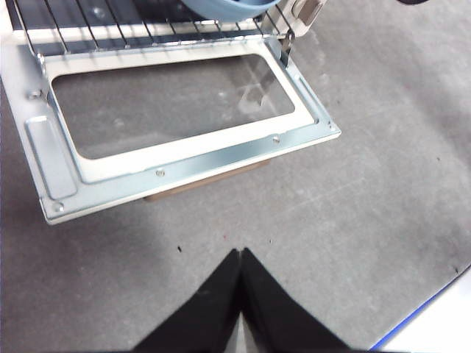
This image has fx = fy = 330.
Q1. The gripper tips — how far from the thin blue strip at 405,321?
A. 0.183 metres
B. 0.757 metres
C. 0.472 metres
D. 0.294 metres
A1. D

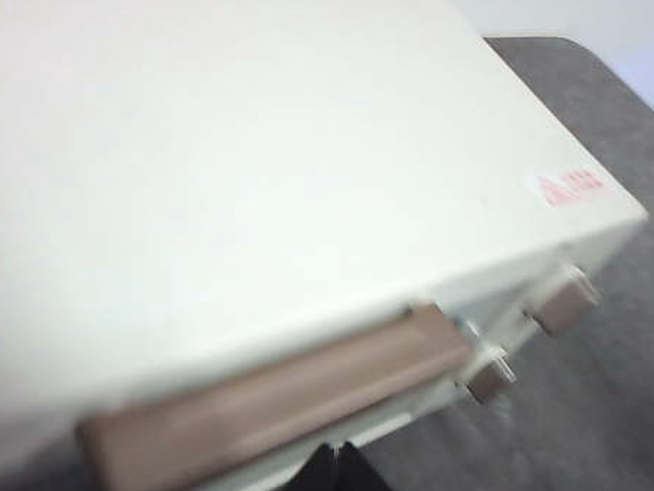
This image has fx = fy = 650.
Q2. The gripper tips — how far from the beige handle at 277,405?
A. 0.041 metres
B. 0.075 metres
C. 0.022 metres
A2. B

